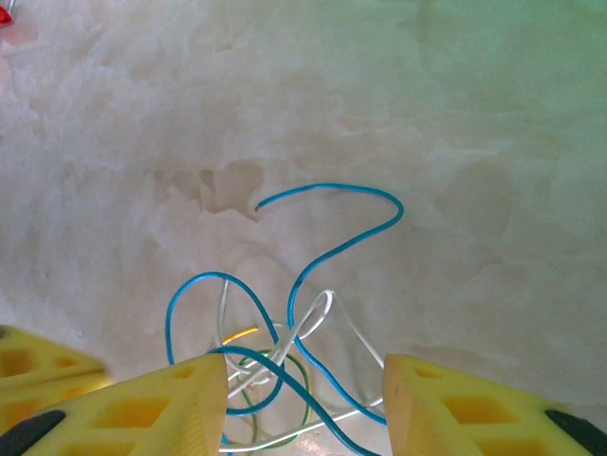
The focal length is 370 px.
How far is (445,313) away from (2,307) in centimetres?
29.8

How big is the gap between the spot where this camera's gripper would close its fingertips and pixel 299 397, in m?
0.052

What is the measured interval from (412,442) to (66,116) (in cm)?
29.6

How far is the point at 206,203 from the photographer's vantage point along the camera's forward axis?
178 millimetres

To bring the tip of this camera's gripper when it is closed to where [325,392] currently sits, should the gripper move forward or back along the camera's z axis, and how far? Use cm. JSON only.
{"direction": "forward", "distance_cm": 4.0}

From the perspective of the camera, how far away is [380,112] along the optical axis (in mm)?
141

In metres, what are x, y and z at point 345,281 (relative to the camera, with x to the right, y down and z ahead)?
(0.015, 0.018, 0.136)

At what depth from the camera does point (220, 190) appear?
0.575 feet

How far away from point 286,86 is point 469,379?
0.137m

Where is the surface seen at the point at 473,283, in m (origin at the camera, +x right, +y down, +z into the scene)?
(0.053, 0.016, 0.115)

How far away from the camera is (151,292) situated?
0.615 ft

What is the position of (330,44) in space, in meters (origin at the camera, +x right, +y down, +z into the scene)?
(0.011, -0.080, 0.158)

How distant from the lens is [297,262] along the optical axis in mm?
148

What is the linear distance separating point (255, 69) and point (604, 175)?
0.144 metres

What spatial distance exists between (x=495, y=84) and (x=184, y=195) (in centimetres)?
14.3

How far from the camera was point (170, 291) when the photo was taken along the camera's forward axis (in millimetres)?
181

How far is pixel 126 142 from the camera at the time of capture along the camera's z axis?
0.220 m

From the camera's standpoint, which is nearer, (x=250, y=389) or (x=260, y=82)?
(x=250, y=389)

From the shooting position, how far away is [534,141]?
0.114 metres

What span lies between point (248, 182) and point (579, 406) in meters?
0.138

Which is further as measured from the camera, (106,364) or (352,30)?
(106,364)

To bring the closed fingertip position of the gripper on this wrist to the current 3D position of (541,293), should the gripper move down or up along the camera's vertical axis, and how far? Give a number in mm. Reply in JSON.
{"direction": "up", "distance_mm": 18}

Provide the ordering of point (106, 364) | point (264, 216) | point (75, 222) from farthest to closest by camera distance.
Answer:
point (75, 222)
point (106, 364)
point (264, 216)

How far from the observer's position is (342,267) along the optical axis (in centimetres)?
13.8

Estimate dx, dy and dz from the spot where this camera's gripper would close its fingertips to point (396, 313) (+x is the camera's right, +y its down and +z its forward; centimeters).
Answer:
(3.1, -0.8, 3.2)

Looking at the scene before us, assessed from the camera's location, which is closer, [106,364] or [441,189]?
[441,189]

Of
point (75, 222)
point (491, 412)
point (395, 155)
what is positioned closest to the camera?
point (491, 412)
